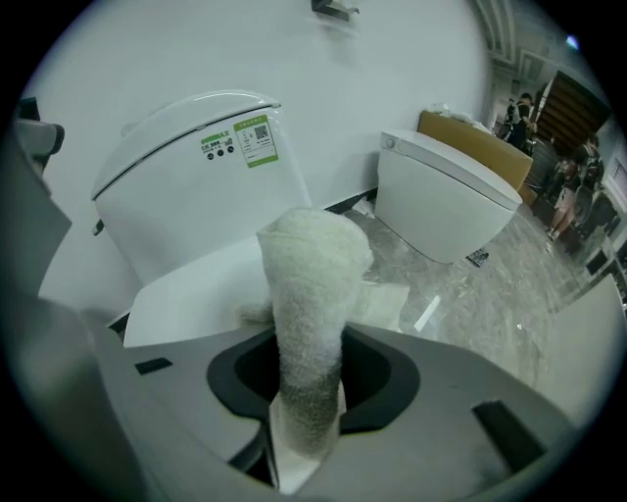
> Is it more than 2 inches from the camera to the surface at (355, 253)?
yes
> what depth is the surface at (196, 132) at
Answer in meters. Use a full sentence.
The z-distance from the camera to the surface at (196, 132) is 0.149 meters.
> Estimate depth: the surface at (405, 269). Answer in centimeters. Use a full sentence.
The range from the camera to the surface at (405, 269) is 66.4 centimeters.
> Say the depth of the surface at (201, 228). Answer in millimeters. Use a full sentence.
The distance from the camera to the surface at (201, 228) is 236 millimeters.
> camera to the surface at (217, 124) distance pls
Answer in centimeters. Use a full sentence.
The range from the camera to the surface at (217, 124) is 15.4 centimeters.
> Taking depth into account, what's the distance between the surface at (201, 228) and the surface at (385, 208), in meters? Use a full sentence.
The 3D distance between the surface at (201, 228) and the surface at (385, 208) comes to 0.875 meters.
